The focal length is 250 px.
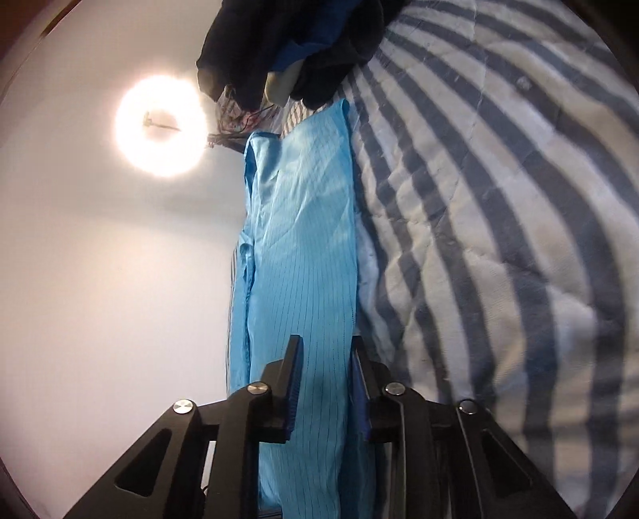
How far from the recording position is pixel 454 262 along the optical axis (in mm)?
89

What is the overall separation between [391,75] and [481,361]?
0.202 m

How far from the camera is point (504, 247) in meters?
0.069

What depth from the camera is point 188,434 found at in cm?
5.9

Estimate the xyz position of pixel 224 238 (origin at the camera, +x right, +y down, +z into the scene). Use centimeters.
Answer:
(-38.1, -16.8, 95.1)

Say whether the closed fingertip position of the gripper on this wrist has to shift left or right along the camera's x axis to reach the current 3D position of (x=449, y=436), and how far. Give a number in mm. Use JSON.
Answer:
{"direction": "right", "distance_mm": 43}

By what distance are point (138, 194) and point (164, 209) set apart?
157mm

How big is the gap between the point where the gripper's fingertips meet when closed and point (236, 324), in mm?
370

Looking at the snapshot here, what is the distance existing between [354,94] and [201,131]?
0.586 metres

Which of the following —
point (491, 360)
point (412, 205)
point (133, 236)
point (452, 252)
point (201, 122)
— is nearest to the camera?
point (491, 360)

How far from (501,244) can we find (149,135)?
877 millimetres

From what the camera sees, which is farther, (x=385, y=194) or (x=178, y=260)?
(x=178, y=260)

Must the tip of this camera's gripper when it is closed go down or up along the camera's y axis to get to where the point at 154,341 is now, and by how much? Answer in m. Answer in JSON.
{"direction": "down", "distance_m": 0.160}

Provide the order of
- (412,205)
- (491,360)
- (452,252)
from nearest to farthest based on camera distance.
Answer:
(491,360), (452,252), (412,205)

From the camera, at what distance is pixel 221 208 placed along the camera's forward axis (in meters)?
0.999

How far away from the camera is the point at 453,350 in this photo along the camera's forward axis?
0.086 meters

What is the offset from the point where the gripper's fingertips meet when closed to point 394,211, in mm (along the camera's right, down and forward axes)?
(40, -74, 0)

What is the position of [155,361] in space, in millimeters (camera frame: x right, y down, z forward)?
(-522, 256, 646)

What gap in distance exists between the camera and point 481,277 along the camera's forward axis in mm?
77

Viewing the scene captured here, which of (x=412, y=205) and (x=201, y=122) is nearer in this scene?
(x=412, y=205)

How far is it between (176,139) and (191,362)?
2.320 feet

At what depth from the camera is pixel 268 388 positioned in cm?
8.4

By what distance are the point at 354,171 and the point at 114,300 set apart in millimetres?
867

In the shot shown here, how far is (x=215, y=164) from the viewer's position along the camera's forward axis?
1.076 metres

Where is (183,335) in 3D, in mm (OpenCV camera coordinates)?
(-450, 180, 732)

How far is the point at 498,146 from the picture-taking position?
0.231ft
